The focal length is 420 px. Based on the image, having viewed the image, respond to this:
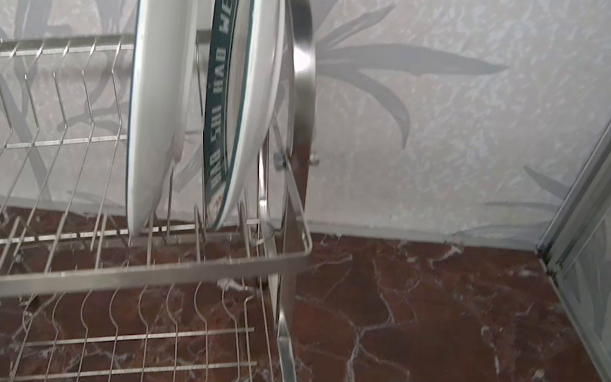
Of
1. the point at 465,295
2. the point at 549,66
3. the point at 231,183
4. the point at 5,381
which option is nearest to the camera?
the point at 231,183

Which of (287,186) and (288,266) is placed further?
(287,186)

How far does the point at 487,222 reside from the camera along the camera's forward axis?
0.700 m

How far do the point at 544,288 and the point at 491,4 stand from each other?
1.172 feet

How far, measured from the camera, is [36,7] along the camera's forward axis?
1.547 feet

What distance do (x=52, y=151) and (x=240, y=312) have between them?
1.268 feet

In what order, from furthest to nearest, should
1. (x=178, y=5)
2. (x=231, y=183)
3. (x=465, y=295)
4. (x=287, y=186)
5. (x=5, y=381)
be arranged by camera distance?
(x=465, y=295) > (x=5, y=381) > (x=287, y=186) > (x=231, y=183) > (x=178, y=5)

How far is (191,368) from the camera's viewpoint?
19.09 inches

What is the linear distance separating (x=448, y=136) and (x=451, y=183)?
0.078m

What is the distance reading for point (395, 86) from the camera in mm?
559

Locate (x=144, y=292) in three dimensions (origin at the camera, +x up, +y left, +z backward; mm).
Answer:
(-129, 222, -548)

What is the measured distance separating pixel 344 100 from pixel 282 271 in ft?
1.333

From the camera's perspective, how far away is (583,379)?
54.8 centimetres

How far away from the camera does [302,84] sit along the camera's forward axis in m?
0.226

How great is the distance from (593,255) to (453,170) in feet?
0.680

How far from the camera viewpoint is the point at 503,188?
25.99 inches

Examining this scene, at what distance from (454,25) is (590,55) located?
154mm

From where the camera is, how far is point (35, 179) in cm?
64.4

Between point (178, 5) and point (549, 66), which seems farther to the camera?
point (549, 66)

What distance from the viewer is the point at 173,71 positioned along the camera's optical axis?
0.581 ft

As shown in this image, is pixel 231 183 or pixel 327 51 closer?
pixel 231 183

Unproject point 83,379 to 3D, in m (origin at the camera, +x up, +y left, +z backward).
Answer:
(-0.205, 0.257, -0.458)

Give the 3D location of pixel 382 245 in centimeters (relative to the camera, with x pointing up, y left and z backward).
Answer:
(-7.4, -10.4, -65.5)
